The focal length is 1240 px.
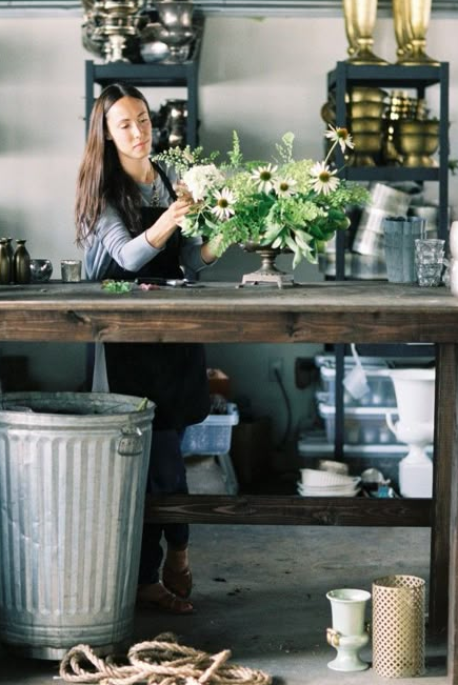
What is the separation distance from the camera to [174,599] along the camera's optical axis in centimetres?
420

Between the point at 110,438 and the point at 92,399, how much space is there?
366mm

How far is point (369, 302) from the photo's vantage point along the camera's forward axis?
3507 mm

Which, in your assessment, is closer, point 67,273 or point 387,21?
point 67,273

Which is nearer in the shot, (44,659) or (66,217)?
(44,659)

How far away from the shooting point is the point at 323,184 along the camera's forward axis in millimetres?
3900

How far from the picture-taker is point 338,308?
339 centimetres

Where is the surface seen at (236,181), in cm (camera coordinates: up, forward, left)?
(51, 391, -2)

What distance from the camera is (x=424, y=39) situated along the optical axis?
622cm

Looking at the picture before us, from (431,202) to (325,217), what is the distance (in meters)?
2.76

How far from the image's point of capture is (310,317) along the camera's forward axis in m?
3.40

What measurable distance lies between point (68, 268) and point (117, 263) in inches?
7.0

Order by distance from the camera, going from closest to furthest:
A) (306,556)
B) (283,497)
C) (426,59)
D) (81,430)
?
(81,430)
(283,497)
(306,556)
(426,59)

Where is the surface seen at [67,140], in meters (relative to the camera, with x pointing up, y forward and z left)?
(1.09, 6.65, 0.87)

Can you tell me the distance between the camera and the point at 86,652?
3567 millimetres

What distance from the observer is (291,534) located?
540cm

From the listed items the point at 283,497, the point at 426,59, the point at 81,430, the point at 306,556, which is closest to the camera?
the point at 81,430

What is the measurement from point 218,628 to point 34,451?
3.20ft

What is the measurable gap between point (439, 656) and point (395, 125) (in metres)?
3.09

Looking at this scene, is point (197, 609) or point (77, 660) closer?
point (77, 660)

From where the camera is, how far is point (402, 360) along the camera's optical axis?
6.55m

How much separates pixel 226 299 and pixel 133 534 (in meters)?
0.76

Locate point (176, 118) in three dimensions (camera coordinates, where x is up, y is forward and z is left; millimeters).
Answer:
(1100, 6074, 258)
